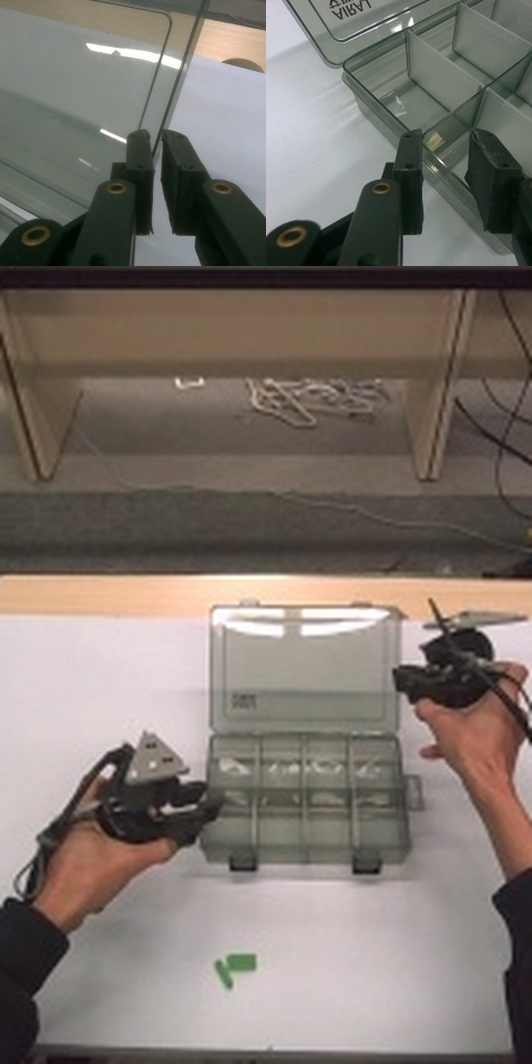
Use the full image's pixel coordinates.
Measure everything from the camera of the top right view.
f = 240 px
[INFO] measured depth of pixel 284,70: 0.198 meters.
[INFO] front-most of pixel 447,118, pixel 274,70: Pixel 447,118.
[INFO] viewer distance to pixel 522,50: 0.143 meters.
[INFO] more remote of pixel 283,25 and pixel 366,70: Pixel 283,25.
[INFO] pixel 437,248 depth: 0.120 meters.
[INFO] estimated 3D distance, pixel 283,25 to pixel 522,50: 0.209 meters.
